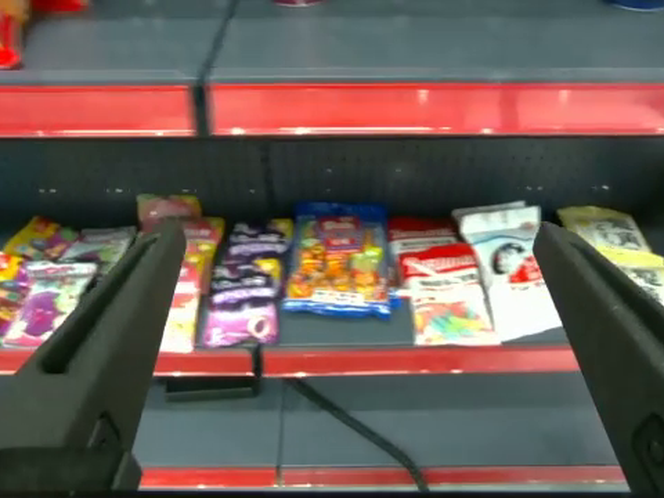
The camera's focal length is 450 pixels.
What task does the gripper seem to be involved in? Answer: It seems to be picking or arranging packets on a store-style shelf.
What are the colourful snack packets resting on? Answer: A dark shelf with a red edge
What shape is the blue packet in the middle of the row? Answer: It is roughly rectangular.
Pixel column 603, row 172 to the snack packets at column 329, row 263, how far? Answer: Roughly 518 millimeters.
